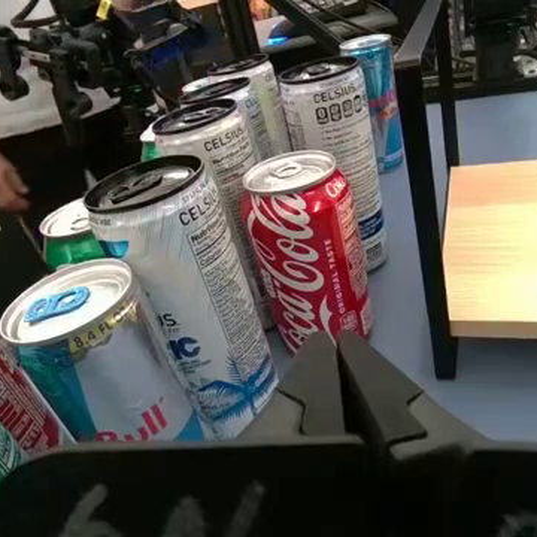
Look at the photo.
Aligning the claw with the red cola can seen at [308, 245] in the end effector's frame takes 0.2 centimetres left and 2.4 centimetres down.
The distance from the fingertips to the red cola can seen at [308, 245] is 15.8 centimetres.
